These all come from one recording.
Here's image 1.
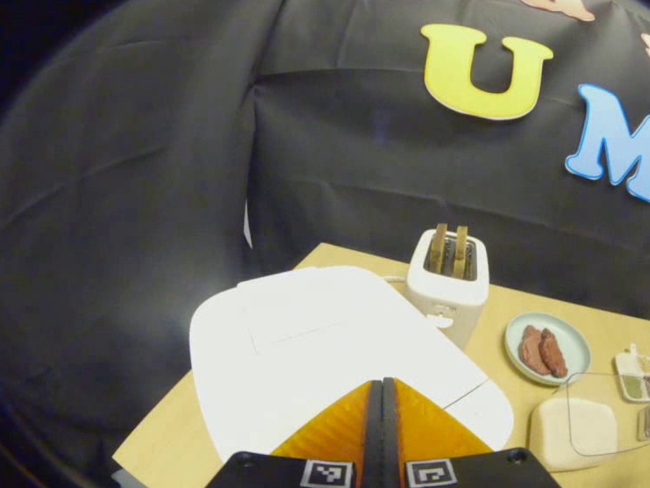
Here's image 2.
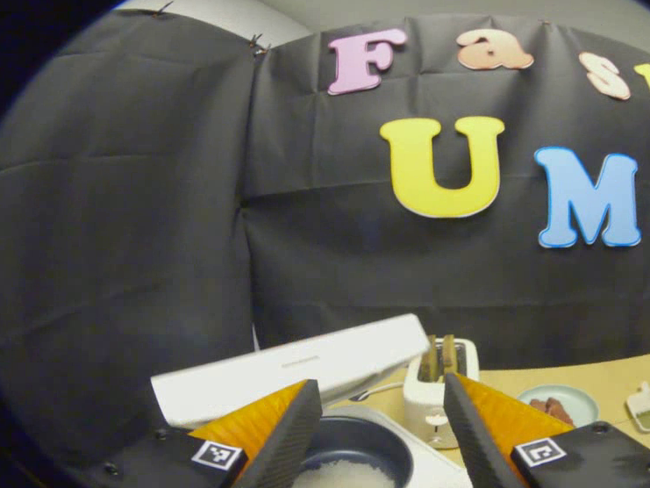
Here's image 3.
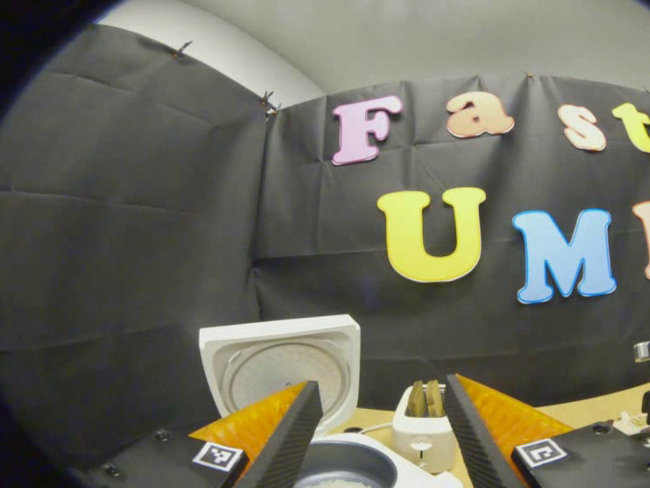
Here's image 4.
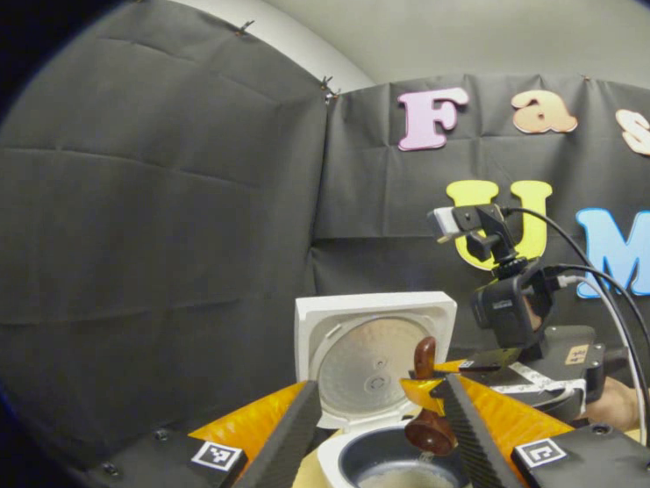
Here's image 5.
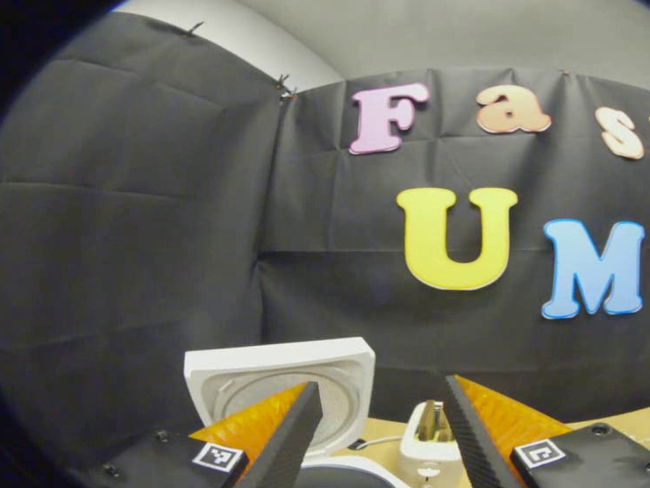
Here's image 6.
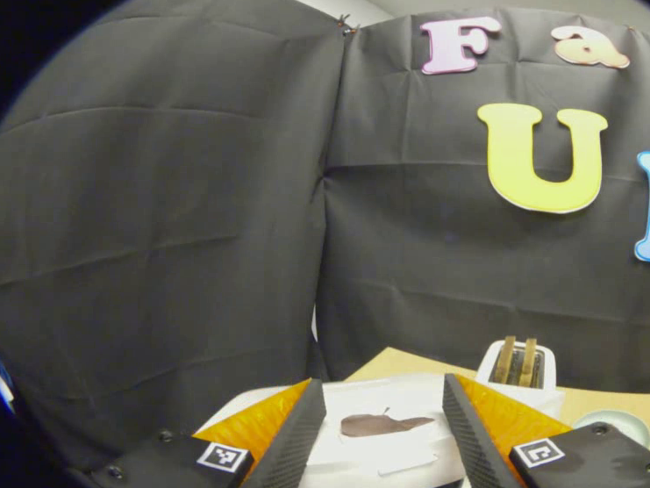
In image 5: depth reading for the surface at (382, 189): 35.9 inches
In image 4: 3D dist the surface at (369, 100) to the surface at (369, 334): 49.7 inches
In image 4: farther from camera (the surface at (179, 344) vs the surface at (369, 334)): The surface at (179, 344)
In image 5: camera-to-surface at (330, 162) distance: 40.8 inches
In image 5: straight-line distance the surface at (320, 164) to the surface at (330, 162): 1.8 inches
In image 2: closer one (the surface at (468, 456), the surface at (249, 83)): The surface at (468, 456)
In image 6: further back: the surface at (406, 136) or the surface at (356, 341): The surface at (356, 341)
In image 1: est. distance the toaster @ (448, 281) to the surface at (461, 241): 4.1 inches
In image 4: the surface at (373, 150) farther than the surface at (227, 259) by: 11.2 inches
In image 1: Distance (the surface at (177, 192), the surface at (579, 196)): 44.3 inches
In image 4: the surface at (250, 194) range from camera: 36.3 inches
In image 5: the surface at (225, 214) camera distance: 37.4 inches
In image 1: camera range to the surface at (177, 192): 28.8 inches
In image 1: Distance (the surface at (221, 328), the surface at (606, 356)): 30.1 inches
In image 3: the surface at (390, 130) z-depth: 40.8 inches
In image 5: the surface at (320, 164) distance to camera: 41.6 inches
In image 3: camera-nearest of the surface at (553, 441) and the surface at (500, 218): The surface at (553, 441)
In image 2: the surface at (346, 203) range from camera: 33.6 inches
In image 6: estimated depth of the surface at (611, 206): 15.8 inches
